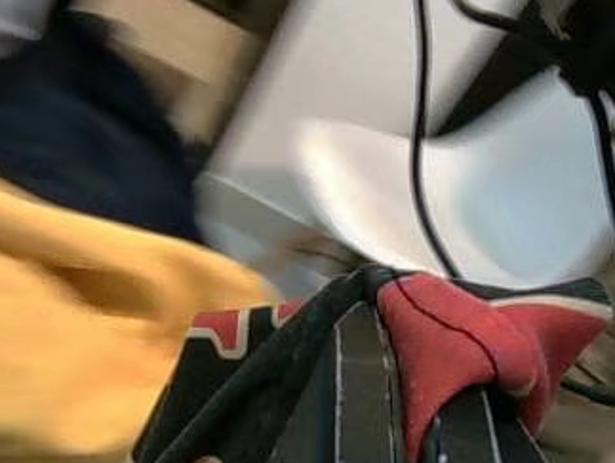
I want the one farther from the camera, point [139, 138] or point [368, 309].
point [139, 138]
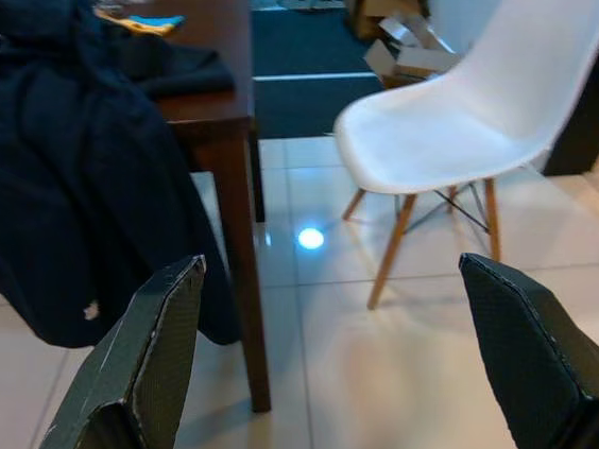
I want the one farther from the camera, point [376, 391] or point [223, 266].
point [376, 391]
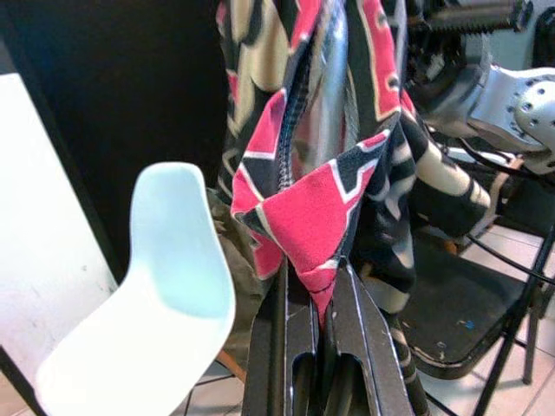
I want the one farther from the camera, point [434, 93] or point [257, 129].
point [434, 93]
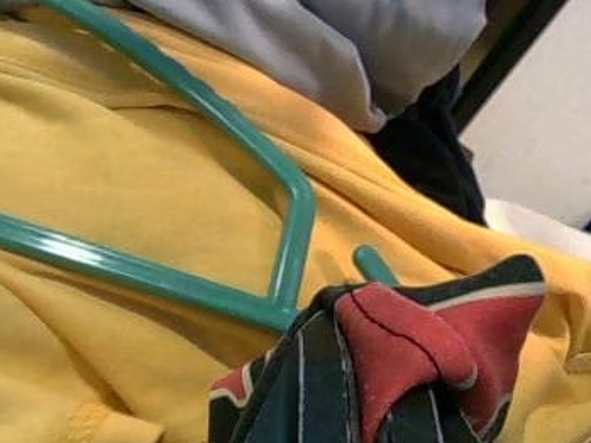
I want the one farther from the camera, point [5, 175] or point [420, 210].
point [420, 210]
